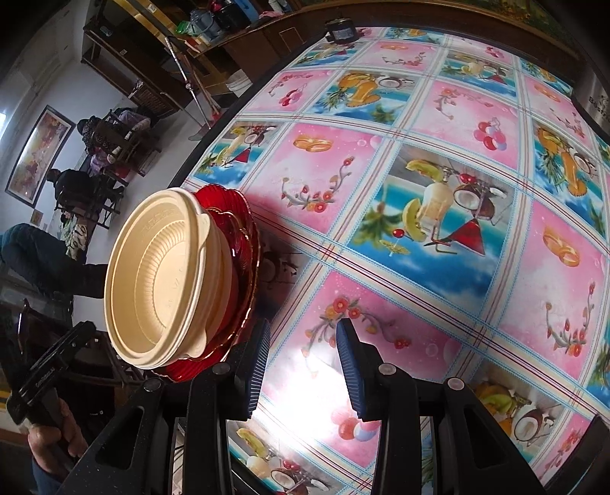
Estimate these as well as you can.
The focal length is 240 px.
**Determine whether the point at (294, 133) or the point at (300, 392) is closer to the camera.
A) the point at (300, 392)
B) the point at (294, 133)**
A

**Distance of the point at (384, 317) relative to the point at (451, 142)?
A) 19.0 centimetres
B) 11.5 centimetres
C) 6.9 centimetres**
A

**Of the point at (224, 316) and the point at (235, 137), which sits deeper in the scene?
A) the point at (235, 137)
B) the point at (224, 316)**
A

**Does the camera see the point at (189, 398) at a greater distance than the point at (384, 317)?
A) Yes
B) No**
B

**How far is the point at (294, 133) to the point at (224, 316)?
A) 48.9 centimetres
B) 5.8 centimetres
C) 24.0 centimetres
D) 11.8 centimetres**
C

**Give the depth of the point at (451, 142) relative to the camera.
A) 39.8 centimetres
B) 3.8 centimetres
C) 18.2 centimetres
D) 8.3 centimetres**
C

